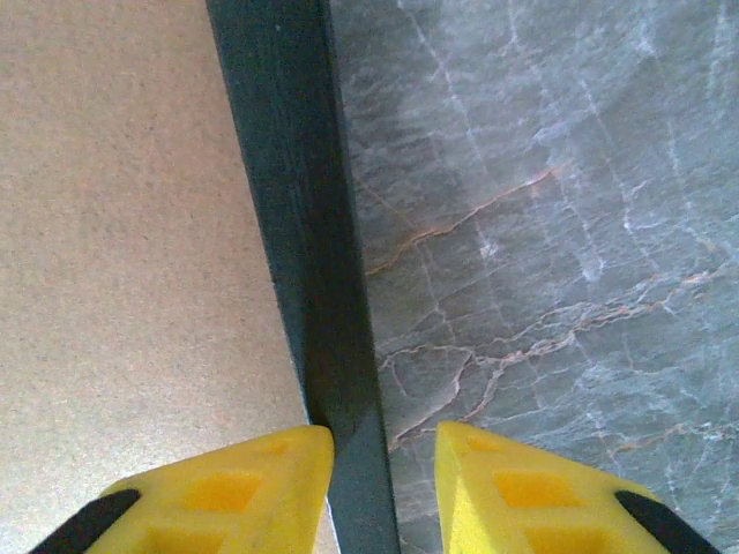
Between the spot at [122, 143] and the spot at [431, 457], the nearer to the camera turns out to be the spot at [122, 143].
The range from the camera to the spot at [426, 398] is 10.7 centimetres.
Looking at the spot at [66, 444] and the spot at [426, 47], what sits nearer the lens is the spot at [426, 47].
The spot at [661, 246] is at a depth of 9.2 centimetres.
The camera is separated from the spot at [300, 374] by 9.2 centimetres.
